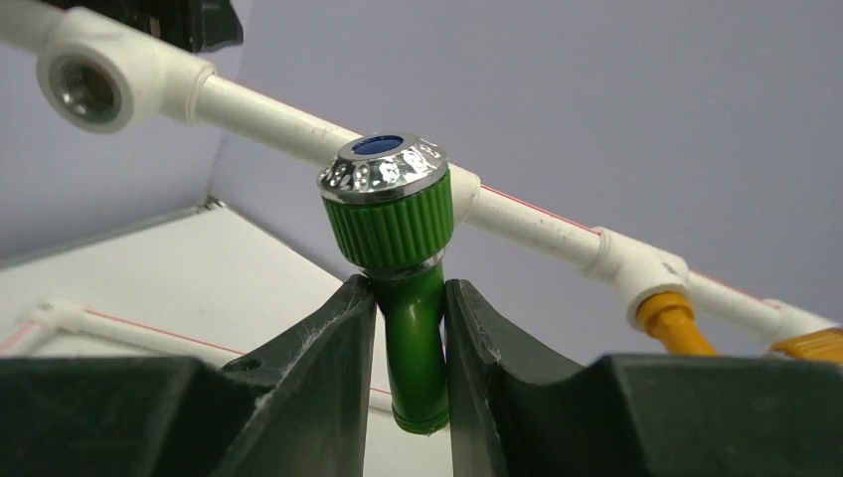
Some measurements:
Is the fitting at pixel (115, 77) less than 35 cm away from the gripper tips or not? Yes or no?
Answer: yes
